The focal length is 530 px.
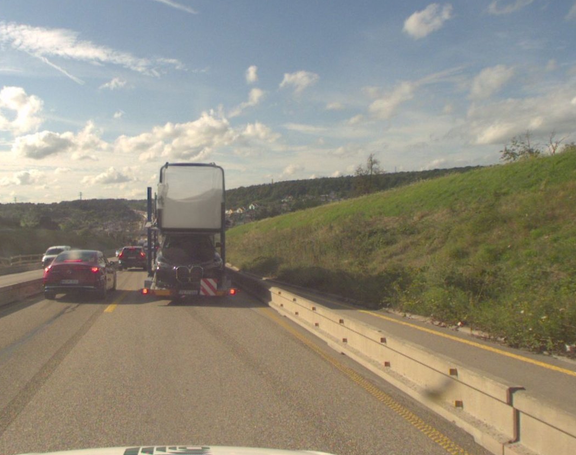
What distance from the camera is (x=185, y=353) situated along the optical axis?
7424 millimetres

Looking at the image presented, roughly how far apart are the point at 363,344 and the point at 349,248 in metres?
20.9

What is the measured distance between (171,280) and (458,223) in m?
12.8

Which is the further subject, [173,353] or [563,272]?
[563,272]

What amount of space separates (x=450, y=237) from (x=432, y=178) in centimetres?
2271

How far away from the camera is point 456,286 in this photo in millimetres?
11834

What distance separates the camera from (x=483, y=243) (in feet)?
59.8

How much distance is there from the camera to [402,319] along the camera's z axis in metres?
11.4

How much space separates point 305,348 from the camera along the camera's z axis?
7939 mm

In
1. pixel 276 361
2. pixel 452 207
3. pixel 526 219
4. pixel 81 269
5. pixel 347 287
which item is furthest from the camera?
pixel 452 207

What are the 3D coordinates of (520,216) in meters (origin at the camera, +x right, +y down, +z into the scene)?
(6.72, -0.31, 18.48)

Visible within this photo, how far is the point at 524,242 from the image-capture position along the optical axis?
16.7m

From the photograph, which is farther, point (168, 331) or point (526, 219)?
point (526, 219)

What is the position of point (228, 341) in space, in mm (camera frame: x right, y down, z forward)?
(-1014, 1798, 8445)

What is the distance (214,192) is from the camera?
46.7 ft

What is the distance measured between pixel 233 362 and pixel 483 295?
6.84 meters

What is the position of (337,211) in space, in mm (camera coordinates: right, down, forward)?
(4158, -1577, 56071)

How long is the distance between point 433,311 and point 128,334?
19.5ft

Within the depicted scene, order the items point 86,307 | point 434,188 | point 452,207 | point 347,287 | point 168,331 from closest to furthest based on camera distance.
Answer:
point 168,331
point 86,307
point 347,287
point 452,207
point 434,188

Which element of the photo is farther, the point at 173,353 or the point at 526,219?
the point at 526,219

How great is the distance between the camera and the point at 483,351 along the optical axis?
26.9 feet

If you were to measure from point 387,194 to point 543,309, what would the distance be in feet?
132

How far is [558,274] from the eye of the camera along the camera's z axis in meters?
14.0
